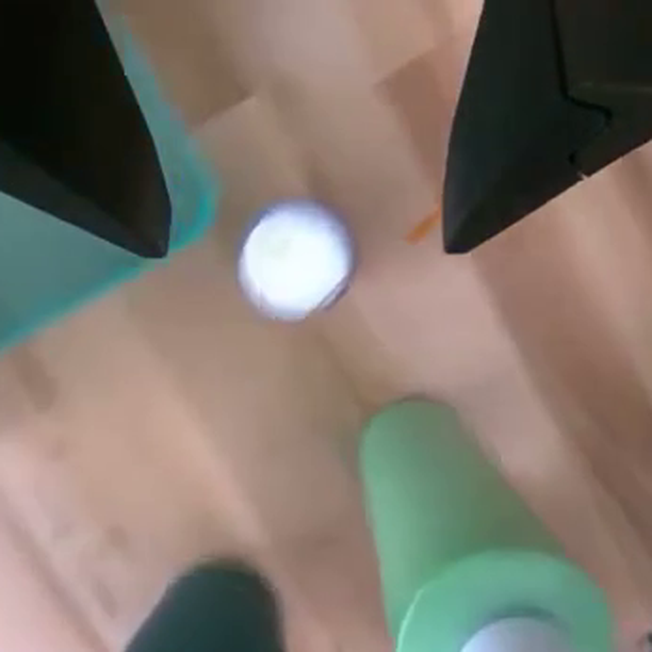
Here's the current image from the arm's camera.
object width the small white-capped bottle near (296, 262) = 1 inch.
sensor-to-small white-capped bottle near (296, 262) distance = 6 inches.
